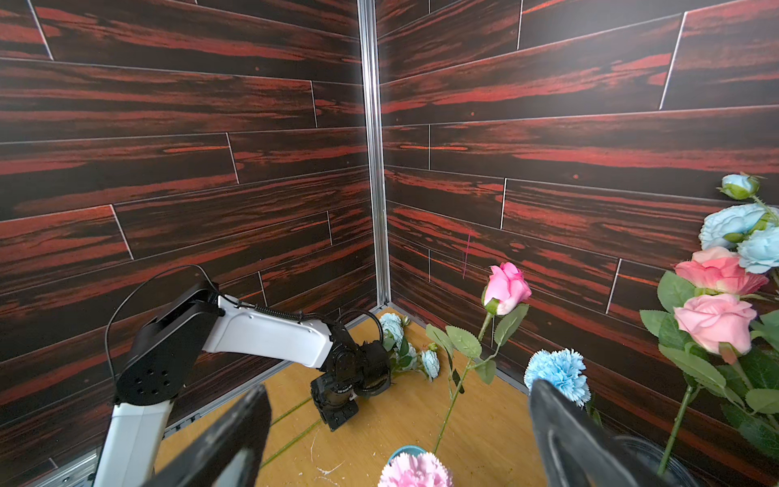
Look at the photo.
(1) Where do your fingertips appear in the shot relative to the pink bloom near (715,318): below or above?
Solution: Below
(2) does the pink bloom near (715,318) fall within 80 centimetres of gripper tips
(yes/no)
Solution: Yes
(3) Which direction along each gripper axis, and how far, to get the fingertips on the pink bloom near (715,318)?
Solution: 32.0 centimetres to the right, 9.8 centimetres down, 15.1 centimetres forward
